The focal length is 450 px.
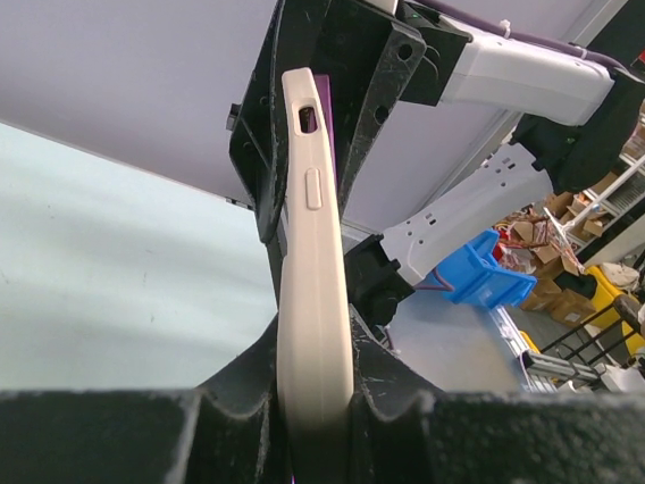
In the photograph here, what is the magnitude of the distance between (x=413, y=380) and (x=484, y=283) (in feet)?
2.844

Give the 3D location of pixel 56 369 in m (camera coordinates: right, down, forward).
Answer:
(-0.228, 0.109, 0.375)

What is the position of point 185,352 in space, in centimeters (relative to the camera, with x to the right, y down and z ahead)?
(-14.3, 11.6, 46.1)

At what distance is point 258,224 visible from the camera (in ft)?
0.741

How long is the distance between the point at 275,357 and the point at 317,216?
31 millimetres

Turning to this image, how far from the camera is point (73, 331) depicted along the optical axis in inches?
16.10

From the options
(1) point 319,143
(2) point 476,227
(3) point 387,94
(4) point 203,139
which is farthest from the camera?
(4) point 203,139

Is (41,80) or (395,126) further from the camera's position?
(395,126)

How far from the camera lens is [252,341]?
1.732 feet

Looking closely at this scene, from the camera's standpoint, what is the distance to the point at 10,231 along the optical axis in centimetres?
45.2

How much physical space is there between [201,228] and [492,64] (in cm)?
43.5

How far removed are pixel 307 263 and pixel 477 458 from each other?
0.185 feet

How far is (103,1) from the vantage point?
0.577 metres

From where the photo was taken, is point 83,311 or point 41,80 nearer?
point 83,311

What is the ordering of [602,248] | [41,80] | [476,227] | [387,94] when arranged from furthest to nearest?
1. [602,248]
2. [41,80]
3. [476,227]
4. [387,94]

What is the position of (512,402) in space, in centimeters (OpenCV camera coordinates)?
(1.5, 1.2, 3.4)

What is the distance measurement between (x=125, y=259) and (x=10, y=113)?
31.6cm

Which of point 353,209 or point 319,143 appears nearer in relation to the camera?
point 319,143

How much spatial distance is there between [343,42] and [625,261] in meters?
4.550

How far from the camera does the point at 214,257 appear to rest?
23.82 inches

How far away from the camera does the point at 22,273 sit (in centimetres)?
42.4

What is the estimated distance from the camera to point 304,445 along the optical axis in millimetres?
75

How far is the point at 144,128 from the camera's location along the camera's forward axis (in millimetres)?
695
